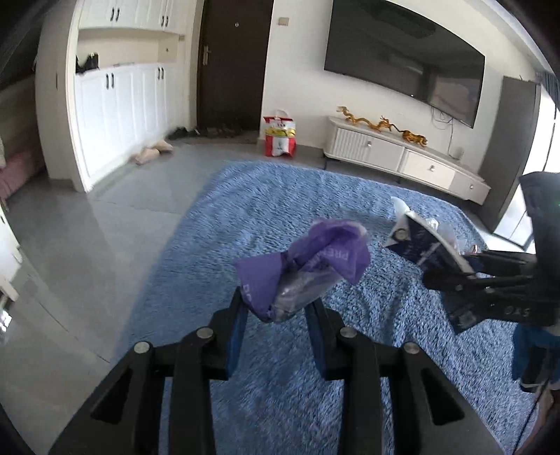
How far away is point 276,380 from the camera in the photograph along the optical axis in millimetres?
144

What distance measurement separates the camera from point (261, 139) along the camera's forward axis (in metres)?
1.840

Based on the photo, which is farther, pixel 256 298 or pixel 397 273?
pixel 397 273

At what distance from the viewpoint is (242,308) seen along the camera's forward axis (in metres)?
0.106

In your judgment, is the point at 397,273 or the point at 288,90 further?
the point at 288,90

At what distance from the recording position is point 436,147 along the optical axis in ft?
4.931

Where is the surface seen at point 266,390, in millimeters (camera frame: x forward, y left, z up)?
(136, 8, -121)

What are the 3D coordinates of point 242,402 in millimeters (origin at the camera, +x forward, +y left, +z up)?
(127, 26, -127)

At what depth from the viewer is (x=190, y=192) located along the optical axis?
125.0 centimetres

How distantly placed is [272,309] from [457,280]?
0.150 meters

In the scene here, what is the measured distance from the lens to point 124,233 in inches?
36.59

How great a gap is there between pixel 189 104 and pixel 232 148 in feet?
3.299

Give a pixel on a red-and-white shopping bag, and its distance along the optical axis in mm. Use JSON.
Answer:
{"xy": [279, 135], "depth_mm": 1585}

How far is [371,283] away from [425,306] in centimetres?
8.0

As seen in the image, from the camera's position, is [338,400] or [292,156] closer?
[338,400]

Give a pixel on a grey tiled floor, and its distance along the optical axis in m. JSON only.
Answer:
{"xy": [91, 245], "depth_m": 0.831}

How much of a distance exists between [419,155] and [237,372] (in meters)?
1.879

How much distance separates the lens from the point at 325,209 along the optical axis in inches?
12.97

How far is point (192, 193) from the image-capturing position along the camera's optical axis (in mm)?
1244
